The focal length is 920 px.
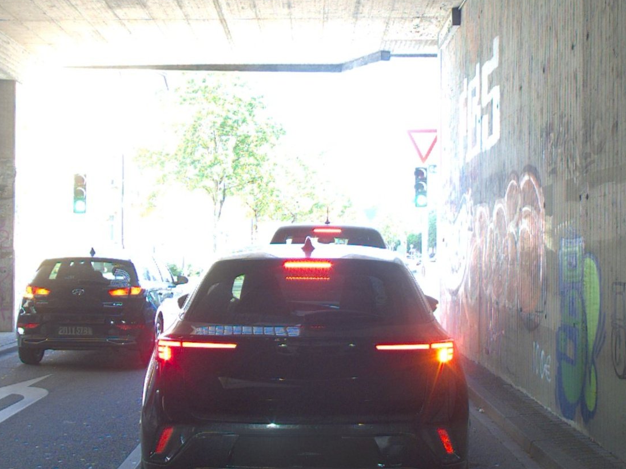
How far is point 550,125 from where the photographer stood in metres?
8.58

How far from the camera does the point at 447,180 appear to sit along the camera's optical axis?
15.0 meters

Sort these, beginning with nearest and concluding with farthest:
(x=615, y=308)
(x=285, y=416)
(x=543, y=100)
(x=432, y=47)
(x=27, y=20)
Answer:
(x=285, y=416) < (x=615, y=308) < (x=543, y=100) < (x=27, y=20) < (x=432, y=47)

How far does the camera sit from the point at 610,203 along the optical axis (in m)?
6.82

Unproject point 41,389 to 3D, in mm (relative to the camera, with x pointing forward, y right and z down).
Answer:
(9953, -2895, 1578)

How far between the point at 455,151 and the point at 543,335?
6009mm

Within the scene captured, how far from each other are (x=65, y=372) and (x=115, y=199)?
4959 cm

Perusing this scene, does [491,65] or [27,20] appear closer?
[491,65]

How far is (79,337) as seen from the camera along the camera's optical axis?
11529mm

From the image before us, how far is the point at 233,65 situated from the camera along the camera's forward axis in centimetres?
1763

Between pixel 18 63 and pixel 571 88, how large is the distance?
10.7 meters

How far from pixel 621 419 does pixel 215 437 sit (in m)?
3.38

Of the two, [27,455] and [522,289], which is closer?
[27,455]

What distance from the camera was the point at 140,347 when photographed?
11.7m

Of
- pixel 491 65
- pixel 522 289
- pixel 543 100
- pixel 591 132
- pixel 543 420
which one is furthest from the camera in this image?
pixel 491 65

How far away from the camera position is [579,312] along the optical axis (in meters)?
7.60

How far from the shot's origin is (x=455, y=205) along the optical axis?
14.3 meters

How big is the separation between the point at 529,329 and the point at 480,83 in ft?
12.8

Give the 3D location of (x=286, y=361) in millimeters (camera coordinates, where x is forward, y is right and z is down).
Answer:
(4549, -132, 598)

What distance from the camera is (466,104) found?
1321 cm

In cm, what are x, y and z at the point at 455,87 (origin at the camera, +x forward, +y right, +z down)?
(1428, 222, -217)

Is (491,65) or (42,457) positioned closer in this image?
(42,457)

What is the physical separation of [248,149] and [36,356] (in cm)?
4567
